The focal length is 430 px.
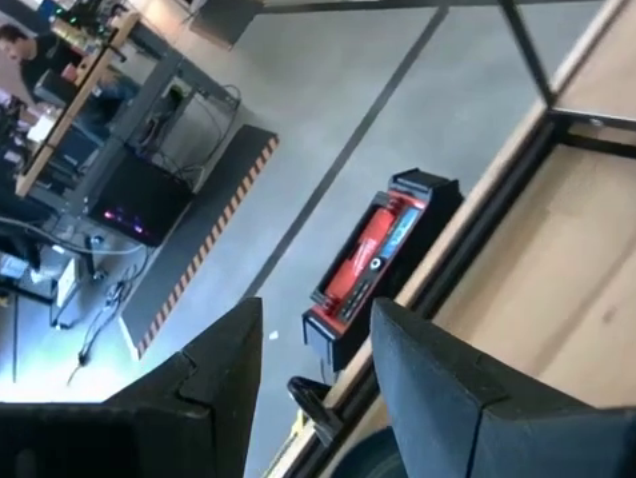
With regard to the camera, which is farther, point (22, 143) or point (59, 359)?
point (59, 359)

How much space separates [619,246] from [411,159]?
1452 mm

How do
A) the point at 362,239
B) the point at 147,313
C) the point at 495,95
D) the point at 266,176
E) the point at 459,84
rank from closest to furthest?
1. the point at 362,239
2. the point at 495,95
3. the point at 459,84
4. the point at 266,176
5. the point at 147,313

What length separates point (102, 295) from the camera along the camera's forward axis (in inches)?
128.24

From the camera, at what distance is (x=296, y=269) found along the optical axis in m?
1.915

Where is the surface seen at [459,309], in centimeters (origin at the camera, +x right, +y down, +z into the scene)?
(12.3, 6.2, 39.0)

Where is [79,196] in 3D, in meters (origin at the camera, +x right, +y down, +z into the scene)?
(-1.551, -0.274, 2.681)

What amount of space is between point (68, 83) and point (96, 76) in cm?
19.6

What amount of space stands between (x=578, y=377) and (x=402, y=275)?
2.549 feet

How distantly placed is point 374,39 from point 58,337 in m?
3.350

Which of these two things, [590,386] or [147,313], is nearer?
[590,386]

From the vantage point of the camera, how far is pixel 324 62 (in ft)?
8.278

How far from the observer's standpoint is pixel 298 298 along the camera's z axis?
6.007 ft

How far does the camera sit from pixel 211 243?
8.252 feet

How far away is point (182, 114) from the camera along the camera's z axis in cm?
317.1

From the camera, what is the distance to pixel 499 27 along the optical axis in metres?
1.743

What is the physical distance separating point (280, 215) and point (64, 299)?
2459 mm

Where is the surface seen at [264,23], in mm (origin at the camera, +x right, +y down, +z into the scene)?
(-425, -1702, 3387)

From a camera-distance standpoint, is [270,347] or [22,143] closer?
[270,347]

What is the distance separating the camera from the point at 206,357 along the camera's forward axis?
0.071m

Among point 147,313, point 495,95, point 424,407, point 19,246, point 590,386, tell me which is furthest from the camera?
point 19,246

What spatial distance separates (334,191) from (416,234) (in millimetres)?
943

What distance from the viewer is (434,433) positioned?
74 mm
